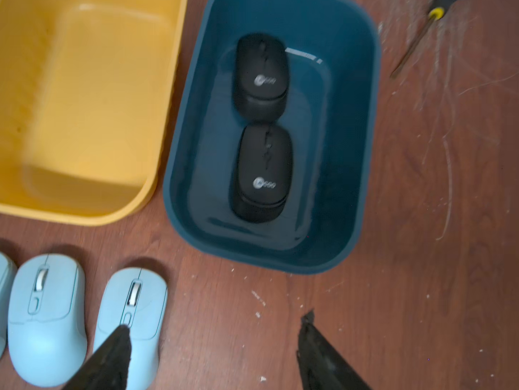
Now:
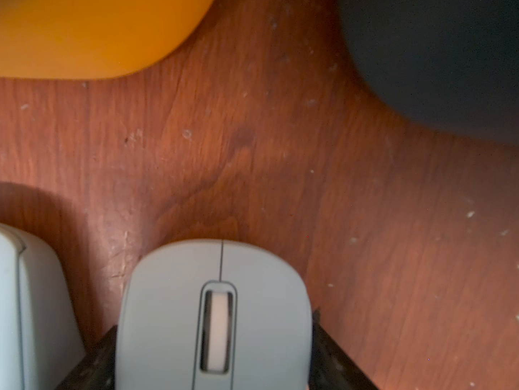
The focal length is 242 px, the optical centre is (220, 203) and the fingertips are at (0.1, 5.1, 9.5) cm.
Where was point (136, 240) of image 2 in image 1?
[114, 268]
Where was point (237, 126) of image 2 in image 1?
[155, 233]
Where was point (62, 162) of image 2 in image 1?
[94, 240]
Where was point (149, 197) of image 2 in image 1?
[122, 254]
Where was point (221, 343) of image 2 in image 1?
[134, 297]
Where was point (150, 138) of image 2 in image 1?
[126, 234]
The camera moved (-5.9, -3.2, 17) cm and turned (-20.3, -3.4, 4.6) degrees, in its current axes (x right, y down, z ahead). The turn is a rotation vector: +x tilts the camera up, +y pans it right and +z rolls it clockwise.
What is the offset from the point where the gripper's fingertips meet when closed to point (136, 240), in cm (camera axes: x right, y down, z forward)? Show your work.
Match in image 1: (114, 268)
Lens distortion: small, but non-square pixels can throw off triangulation
Estimated depth ≈ 8.7 cm
Right of the camera = (x − centre x) × depth / focal length = (136 − 220) × 8.7 / 242 = -3.0 cm
Down from the camera = (y − centre y) × depth / focal length = (240 − 203) × 8.7 / 242 = 1.3 cm
Offset = (right, down, depth) − fingertips = (-3.0, 1.3, 8.7) − (0.1, 5.1, 9.5) = (-3.1, -3.8, -0.8) cm
If I closed now, would that point be between the fingertips? no
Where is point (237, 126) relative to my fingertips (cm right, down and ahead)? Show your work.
Match in image 1: (155, 233)
Lens distortion: small
Corrected for the turn = (155, 233) rotated by (20.3, 3.4, -4.6) degrees = (169, 151)
Disparity in x = 169 − 237 = -68 px
Pixels from centre = 169 − 220 = -51 px
Depth = (focal length × move right − pixels from centre × move ahead) / disparity = (242 × (-5.9) − (-51) × 17) / (-68) = (-1427.8 − (-867)) / (-68) = -560.8 / (-68) = 8.2 cm
Right of the camera ≈ 0.6 cm
Down from the camera ≈ -2.4 cm
Offset = (right, down, depth) − fingertips = (0.6, -2.4, 8.2) − (0.1, 5.1, 9.5) = (0.5, -7.5, -1.3) cm
If I closed now, would that point be between the fingertips? no
